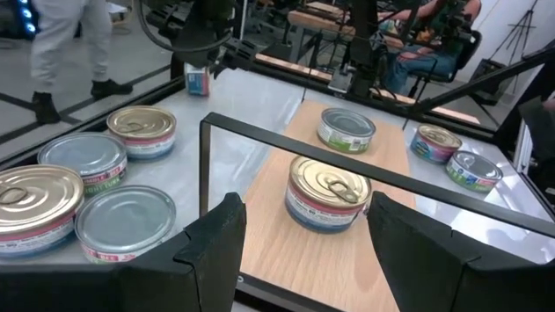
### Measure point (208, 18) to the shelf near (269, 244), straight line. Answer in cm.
Looks like 35.8 cm.

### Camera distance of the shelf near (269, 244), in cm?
It's roughly 26.8 cm from the lens.

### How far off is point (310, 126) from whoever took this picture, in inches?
The depth is 19.5 in.

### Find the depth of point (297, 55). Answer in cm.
Its depth is about 231.6 cm.

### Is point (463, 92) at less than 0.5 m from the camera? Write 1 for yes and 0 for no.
0

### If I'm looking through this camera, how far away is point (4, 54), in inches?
Somewhere near 111.4 in.

